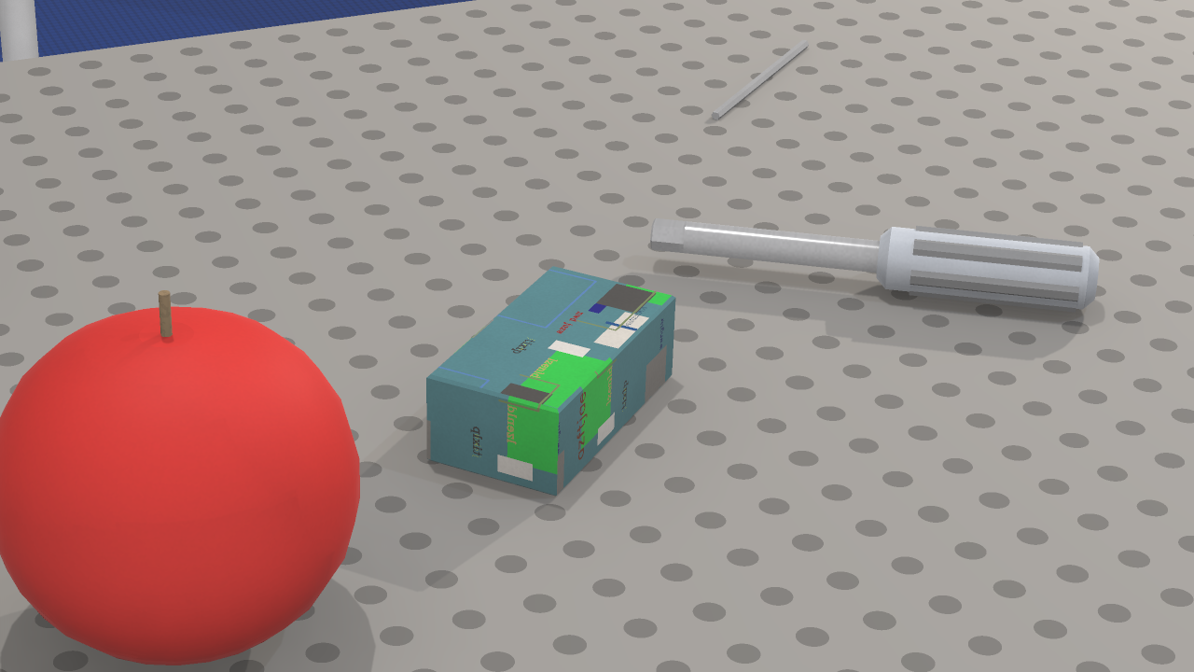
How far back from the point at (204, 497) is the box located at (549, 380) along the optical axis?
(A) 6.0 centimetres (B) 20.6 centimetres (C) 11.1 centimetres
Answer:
C
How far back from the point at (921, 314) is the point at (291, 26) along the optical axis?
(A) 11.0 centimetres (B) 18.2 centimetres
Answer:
B
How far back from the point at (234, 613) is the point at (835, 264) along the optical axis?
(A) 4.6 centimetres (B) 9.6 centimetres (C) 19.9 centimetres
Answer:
C
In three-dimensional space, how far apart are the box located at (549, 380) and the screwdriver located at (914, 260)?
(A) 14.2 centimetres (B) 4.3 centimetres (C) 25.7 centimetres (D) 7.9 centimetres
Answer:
A
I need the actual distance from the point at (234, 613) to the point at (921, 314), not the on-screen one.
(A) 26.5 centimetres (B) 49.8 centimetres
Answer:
A
